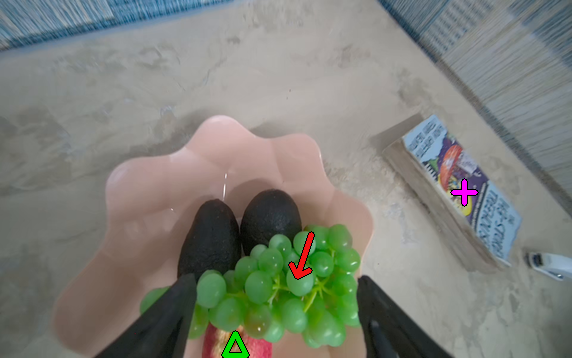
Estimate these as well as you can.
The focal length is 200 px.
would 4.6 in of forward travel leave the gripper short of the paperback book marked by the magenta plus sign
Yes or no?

yes

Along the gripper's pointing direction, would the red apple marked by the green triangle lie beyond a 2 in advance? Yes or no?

no

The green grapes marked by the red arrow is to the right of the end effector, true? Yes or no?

yes

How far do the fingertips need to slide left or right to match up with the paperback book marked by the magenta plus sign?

10.9 in right

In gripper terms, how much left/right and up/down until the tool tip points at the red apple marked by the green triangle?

1.1 in left; 3.1 in down

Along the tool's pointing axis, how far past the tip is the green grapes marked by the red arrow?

1.3 in

